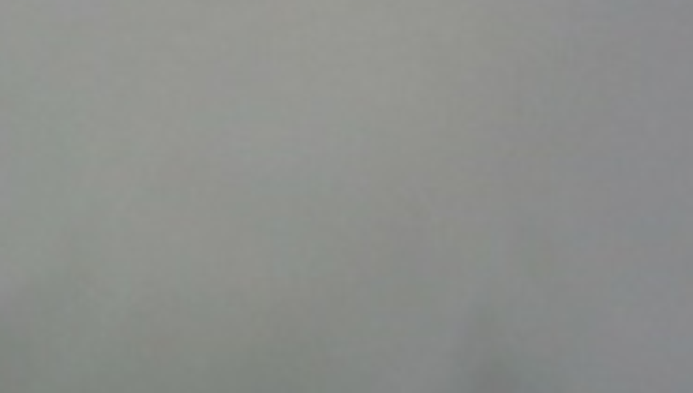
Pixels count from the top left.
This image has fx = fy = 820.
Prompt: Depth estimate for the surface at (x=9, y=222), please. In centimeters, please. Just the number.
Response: 18.3

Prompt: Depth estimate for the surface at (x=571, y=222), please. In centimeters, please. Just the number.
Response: 20.0

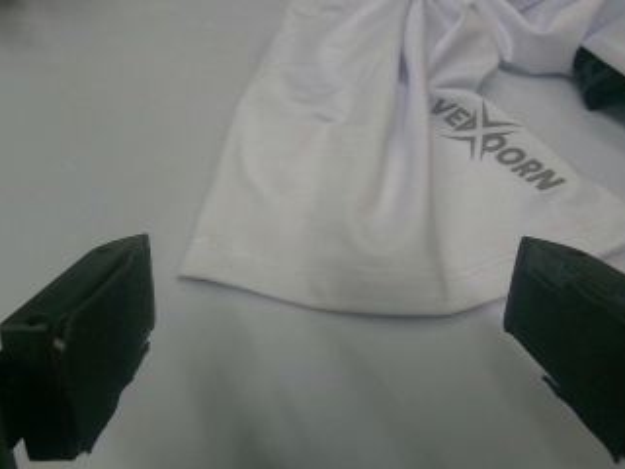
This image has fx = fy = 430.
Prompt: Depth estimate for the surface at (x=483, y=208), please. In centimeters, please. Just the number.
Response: 17.8

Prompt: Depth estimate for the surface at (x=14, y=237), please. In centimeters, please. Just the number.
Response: 16.5

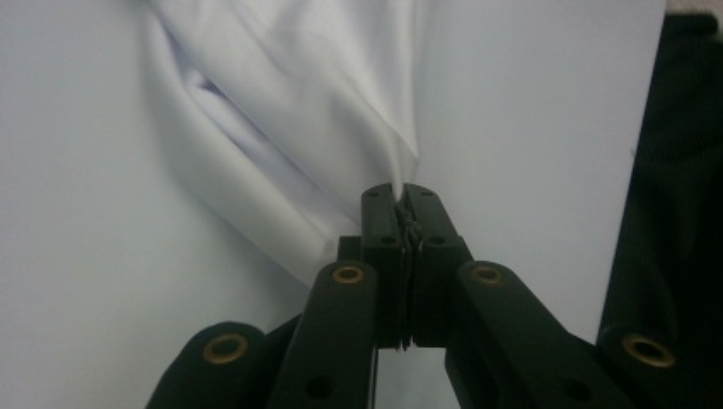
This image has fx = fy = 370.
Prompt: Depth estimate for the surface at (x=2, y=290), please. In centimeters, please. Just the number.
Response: 13.2

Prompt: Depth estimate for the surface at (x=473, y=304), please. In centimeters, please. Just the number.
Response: 6.6

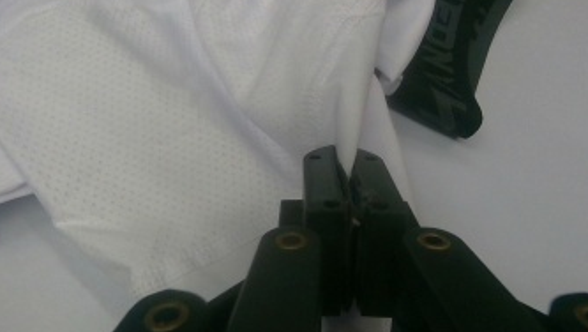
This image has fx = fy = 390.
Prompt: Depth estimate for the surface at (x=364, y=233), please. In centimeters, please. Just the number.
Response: 7.6

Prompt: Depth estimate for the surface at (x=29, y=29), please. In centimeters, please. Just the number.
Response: 13.6

